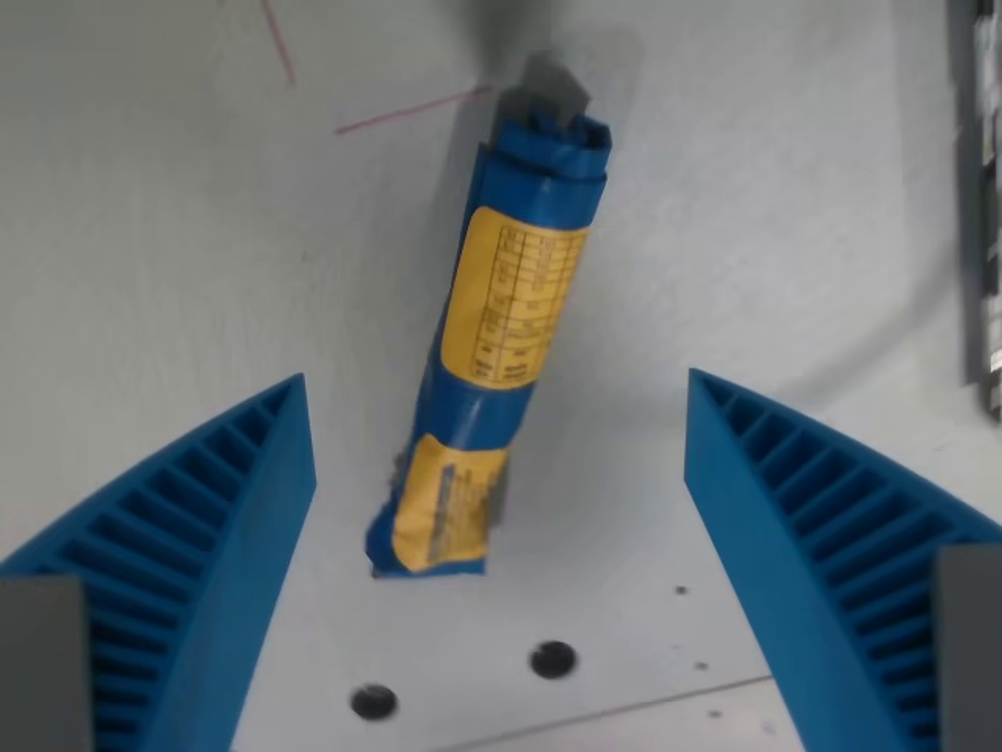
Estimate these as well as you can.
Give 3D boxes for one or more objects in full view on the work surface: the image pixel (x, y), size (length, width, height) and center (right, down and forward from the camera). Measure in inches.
- blue rolled plastic tube: [534, 198]; [5.7, 1.4, 1.5]; [-0.3, -0.2, 11.0] in

